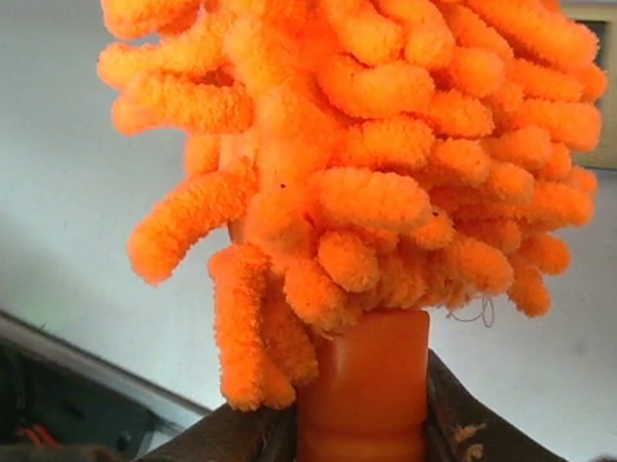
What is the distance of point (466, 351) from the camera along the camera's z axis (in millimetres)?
294

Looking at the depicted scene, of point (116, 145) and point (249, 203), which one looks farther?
point (116, 145)

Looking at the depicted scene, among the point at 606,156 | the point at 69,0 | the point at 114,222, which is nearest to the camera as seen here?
the point at 606,156

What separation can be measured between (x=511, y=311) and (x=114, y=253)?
22.1 centimetres

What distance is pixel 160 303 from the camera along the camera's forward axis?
1.144 feet

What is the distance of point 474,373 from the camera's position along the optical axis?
0.29m

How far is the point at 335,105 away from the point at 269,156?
1.3cm

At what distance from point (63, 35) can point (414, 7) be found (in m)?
0.35

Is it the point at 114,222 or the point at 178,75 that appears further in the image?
the point at 114,222

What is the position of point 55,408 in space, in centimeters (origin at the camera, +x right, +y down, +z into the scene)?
(-13.9, 9.9, 34.9)

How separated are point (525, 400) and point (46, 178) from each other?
0.979ft

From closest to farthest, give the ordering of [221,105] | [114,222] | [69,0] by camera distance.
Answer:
[221,105] → [114,222] → [69,0]

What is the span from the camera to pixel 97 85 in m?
0.38

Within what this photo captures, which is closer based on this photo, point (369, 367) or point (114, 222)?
point (369, 367)

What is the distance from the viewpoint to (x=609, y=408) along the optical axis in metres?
0.27

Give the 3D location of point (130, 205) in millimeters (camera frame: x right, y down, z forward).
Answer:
(-100, -14, 364)

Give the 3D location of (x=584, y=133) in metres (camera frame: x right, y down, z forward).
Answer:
(0.050, -0.018, 0.110)

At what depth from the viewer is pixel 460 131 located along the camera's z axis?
10.0 centimetres

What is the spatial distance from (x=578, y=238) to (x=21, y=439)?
31.5 cm

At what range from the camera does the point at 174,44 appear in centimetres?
10.3

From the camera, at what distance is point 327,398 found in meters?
0.11

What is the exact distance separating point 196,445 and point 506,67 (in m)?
0.08

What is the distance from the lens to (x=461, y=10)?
0.10m
